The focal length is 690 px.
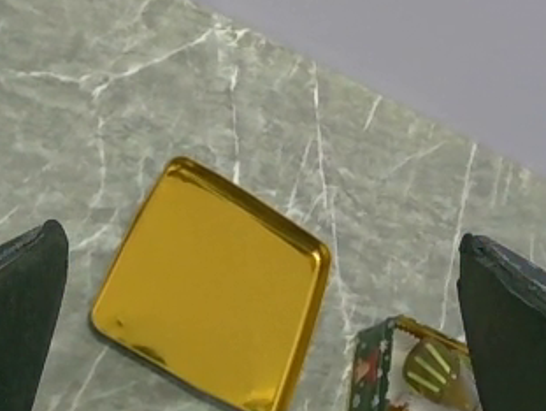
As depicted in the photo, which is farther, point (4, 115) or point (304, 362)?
point (304, 362)

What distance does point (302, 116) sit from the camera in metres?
0.712

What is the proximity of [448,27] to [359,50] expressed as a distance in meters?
0.100

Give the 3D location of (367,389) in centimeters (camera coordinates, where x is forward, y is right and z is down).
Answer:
(58.1, 7.9, 15.2)

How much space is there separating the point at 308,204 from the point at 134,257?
191 mm

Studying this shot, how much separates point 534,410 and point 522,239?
2.500 feet

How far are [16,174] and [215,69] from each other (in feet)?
0.761

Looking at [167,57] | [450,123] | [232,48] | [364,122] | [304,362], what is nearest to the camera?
[304,362]

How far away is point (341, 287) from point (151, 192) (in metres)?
0.199

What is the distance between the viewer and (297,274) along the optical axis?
0.623 m

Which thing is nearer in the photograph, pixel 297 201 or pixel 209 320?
pixel 209 320

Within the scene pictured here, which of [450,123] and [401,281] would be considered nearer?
[401,281]

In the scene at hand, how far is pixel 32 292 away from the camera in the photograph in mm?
133

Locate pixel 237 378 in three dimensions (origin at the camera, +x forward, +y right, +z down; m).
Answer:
(0.552, -0.027, 0.136)

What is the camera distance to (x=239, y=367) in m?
0.557

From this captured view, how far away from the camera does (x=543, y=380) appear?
101 mm

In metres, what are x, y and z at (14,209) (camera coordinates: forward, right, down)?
(0.514, -0.191, 0.003)

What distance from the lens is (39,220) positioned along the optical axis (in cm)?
52.2

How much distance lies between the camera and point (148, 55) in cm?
63.9

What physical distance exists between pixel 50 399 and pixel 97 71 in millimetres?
280

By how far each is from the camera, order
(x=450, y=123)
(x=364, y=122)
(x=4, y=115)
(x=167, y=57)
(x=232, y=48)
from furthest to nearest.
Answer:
1. (x=450, y=123)
2. (x=364, y=122)
3. (x=232, y=48)
4. (x=167, y=57)
5. (x=4, y=115)

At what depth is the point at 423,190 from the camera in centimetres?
76.4

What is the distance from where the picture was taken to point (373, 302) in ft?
2.166
